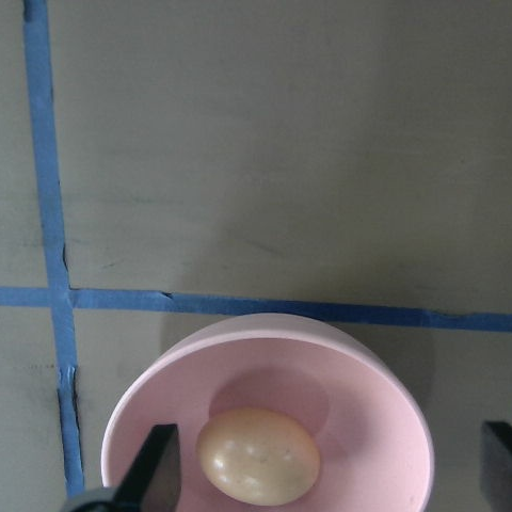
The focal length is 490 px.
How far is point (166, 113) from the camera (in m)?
0.207
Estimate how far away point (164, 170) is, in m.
0.215
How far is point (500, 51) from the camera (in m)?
0.200
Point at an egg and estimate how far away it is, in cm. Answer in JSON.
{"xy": [258, 456], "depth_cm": 22.4}
